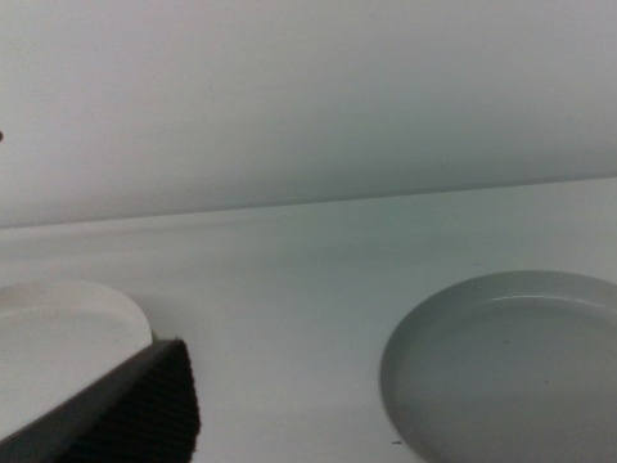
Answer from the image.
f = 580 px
To avoid the grey bowl @ <528, 354>, the gripper should sidestep left.
Compared with the white bowl @ <53, 337>, the jaws are further to the right in the image.
